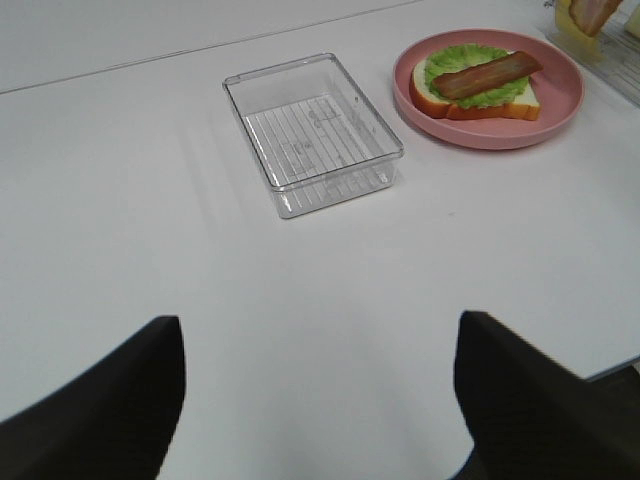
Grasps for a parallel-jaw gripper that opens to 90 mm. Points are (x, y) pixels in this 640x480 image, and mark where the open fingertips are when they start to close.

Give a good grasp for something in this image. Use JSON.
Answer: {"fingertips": [[241, 161], [266, 153]]}

